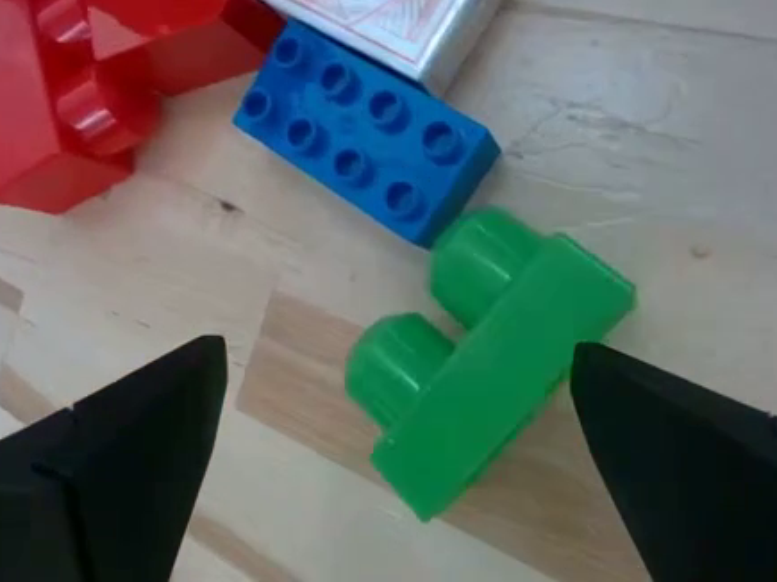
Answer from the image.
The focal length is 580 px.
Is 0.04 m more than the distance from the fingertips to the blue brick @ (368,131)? No
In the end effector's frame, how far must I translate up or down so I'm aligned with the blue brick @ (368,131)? Up 0.036 m
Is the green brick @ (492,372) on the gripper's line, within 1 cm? No
